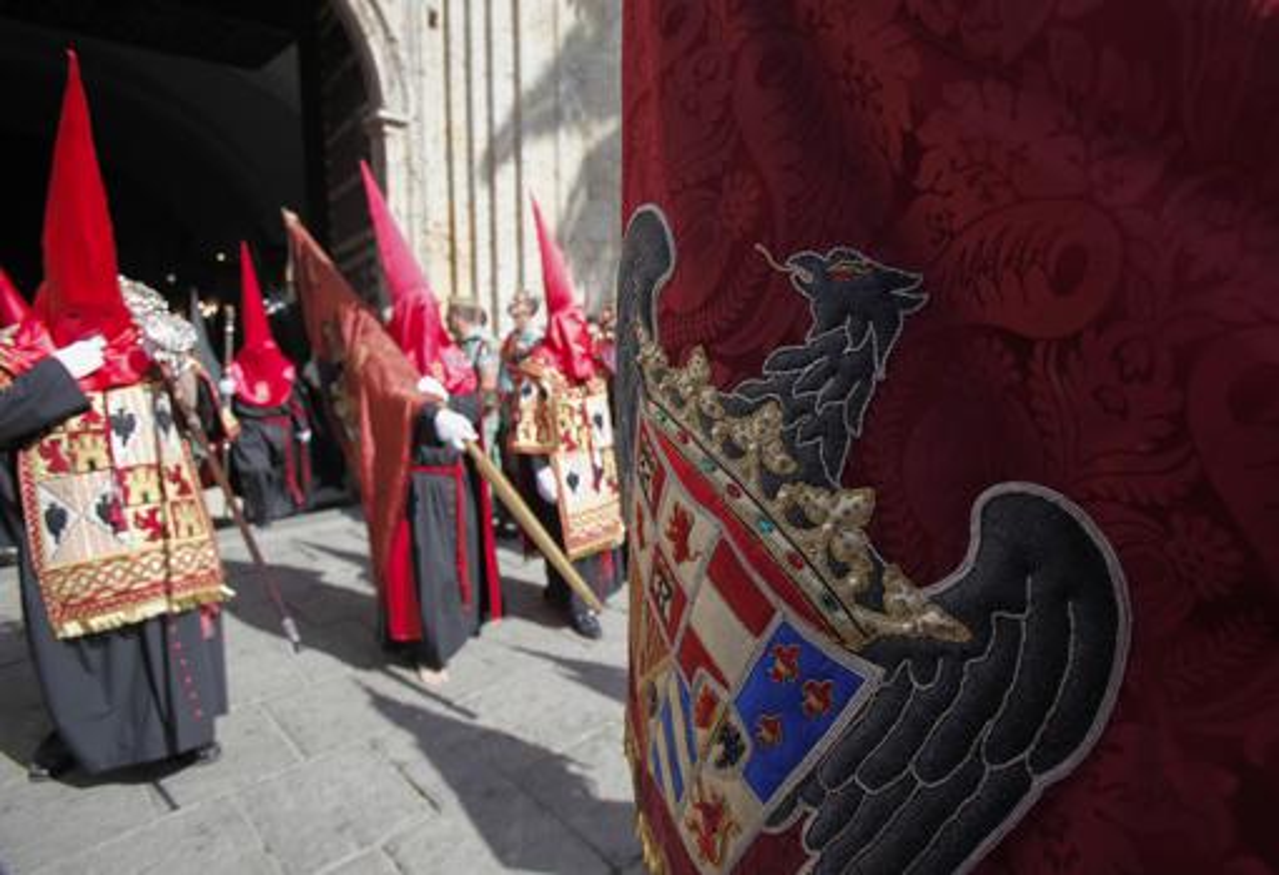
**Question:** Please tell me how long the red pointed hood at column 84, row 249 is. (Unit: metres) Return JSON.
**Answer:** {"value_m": 0.90}

